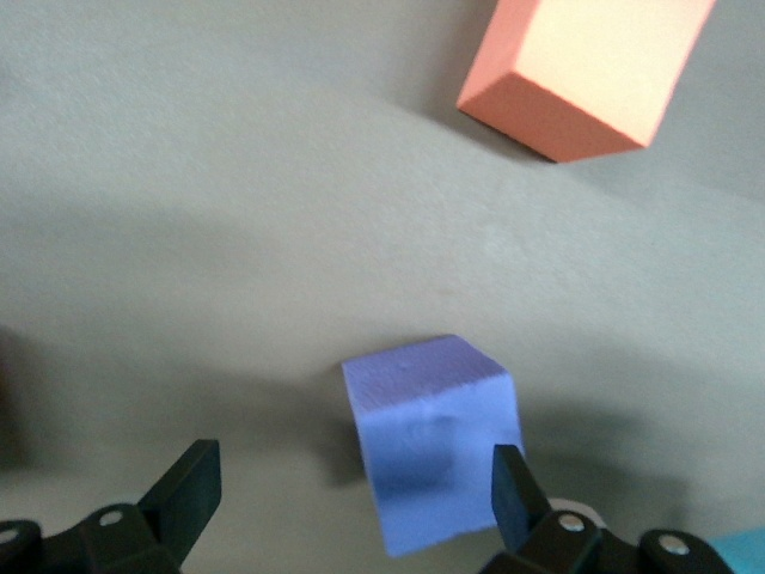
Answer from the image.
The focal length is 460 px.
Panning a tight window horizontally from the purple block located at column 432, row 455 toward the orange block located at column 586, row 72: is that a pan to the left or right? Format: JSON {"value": "right"}
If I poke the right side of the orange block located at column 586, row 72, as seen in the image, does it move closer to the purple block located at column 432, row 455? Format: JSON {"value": "yes"}
